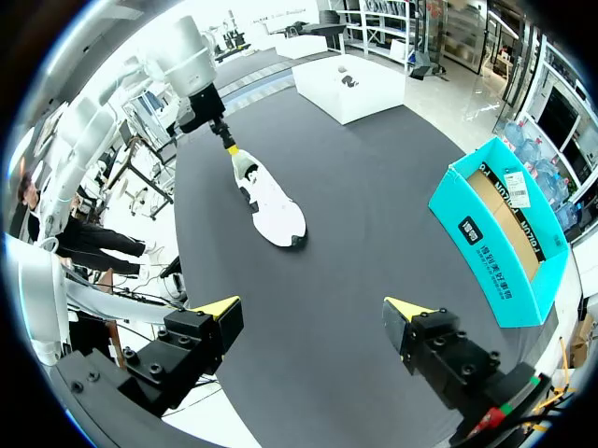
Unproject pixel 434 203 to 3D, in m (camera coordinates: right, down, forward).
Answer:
(0.296, -0.063, 0.411)

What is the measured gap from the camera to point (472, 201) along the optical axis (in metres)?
0.283

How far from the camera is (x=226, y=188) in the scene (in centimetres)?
57.8

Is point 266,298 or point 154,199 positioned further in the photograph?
point 154,199

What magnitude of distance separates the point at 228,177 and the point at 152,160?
196.9 cm

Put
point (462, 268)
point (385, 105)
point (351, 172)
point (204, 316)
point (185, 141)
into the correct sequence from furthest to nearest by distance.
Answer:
1. point (185, 141)
2. point (385, 105)
3. point (351, 172)
4. point (462, 268)
5. point (204, 316)

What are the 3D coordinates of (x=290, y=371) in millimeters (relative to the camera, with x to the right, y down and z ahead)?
(-49, 309, 342)

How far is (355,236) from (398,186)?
18.7 cm

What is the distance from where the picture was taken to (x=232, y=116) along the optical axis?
2.579 ft

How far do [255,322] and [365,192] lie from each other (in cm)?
41.5

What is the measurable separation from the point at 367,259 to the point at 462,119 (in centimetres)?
252.1

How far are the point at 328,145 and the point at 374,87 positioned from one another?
0.887 feet

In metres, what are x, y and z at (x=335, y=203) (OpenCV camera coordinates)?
(0.057, -0.064, 0.484)

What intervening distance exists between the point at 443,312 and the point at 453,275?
39.7 cm

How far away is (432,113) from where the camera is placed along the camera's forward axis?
168.5 cm

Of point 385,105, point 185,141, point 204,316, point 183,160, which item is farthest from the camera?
point 185,141

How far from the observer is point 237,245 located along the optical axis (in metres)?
0.485

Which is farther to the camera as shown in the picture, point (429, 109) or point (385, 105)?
point (429, 109)

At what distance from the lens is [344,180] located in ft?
1.671

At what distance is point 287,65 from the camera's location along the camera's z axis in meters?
1.007

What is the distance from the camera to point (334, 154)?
0.554 m

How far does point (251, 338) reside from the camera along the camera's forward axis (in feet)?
1.260

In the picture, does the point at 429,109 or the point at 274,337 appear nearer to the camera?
the point at 274,337
